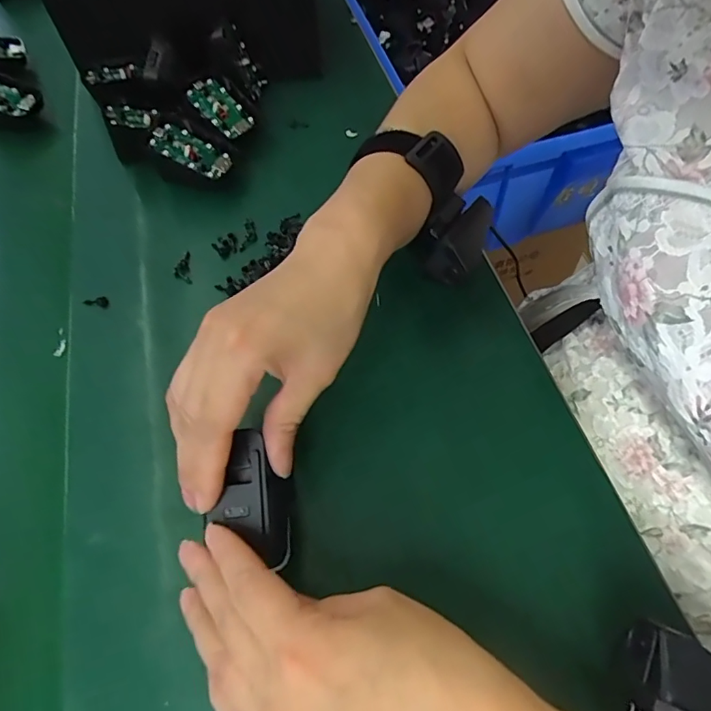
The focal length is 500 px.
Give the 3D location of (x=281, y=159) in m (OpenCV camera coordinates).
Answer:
(-0.064, -0.169, 0.430)

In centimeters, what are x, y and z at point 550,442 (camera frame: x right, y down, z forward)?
(12.3, 5.5, 31.2)

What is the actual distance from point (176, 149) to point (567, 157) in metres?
0.354

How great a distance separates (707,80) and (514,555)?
25.5 cm

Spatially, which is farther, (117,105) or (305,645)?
(117,105)

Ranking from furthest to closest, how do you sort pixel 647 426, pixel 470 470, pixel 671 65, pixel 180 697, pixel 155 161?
pixel 155 161 → pixel 470 470 → pixel 647 426 → pixel 180 697 → pixel 671 65

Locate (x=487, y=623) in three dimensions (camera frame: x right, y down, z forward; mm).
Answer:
(75, 153, 284)

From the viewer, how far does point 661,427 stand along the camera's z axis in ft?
0.930

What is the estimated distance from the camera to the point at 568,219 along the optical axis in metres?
0.578

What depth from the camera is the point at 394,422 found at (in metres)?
0.329

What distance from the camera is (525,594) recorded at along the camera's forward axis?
28.8 centimetres

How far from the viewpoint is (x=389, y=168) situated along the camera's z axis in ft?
0.930

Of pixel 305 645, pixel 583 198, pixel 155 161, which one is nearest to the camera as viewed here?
pixel 305 645

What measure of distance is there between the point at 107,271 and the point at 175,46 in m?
0.418

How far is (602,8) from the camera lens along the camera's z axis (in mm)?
231

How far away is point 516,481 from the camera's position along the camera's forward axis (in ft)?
1.030

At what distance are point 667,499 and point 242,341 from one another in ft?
0.810

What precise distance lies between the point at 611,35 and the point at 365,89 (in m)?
0.328

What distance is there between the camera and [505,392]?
1.053ft

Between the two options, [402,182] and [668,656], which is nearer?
[668,656]

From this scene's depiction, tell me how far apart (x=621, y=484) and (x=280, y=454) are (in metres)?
0.200

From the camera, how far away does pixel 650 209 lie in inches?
8.16

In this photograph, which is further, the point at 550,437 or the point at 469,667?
the point at 550,437
